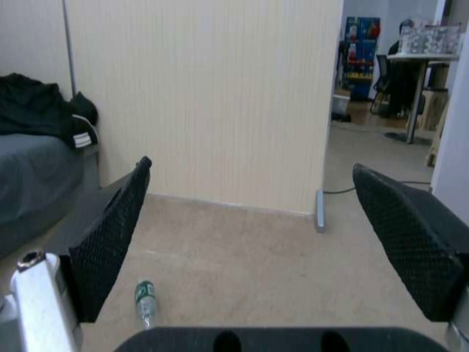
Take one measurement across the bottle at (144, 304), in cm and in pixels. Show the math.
Real size ≈ 5.5 cm
Edges: (136, 306), (156, 303)
Size in the image = √((156 - 136)² + (306 - 303)²) = 20 px
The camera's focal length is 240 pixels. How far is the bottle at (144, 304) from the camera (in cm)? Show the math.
Depth = focal length · real size / size in the image = 240 · 5.5 / 20 = 66.0 cm
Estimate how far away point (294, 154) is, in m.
1.182
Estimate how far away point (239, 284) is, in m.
0.817
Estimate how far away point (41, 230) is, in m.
1.012
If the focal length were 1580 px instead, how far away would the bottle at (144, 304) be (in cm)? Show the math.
Depth = focal length · real size / size in the image = 1580 · 5.5 / 20 = 434.5 cm
